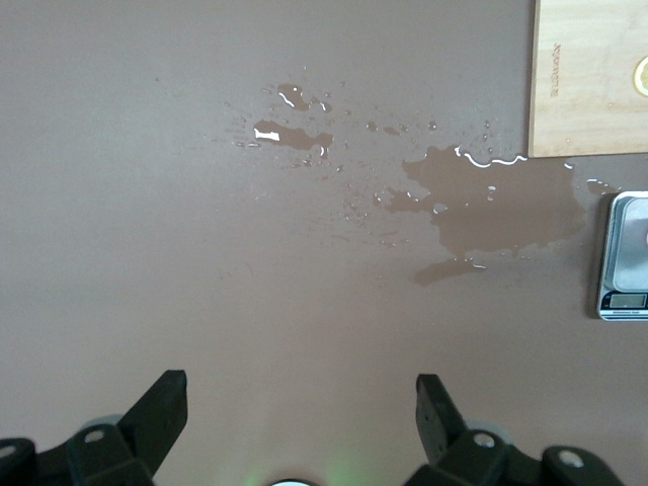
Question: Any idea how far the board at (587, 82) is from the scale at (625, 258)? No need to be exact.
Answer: about 26cm

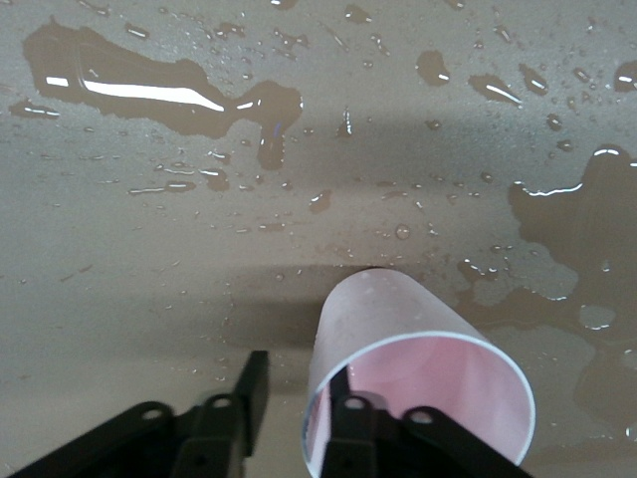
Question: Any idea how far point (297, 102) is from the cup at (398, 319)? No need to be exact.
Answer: about 11cm

